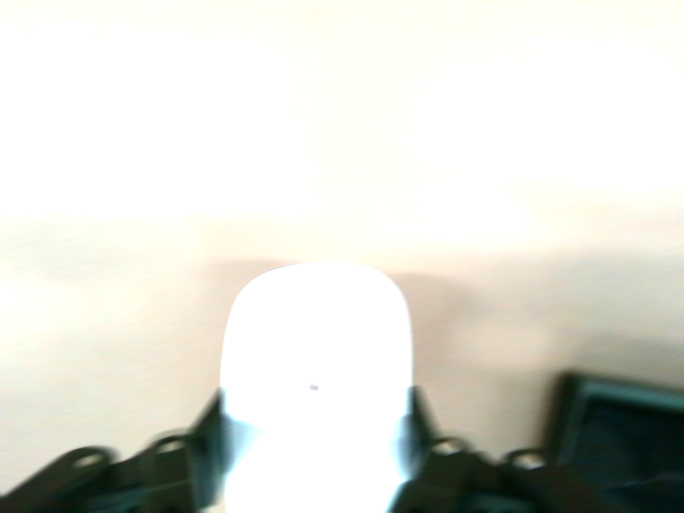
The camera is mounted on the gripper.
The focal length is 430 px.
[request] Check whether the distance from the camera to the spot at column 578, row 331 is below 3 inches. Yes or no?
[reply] No.
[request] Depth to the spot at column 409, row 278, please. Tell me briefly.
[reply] I'd say 7.1 inches.
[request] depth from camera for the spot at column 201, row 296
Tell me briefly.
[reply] I'd estimate 7.2 inches.
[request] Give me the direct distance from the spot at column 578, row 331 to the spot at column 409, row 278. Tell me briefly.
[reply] Best guess: 3.0 inches.
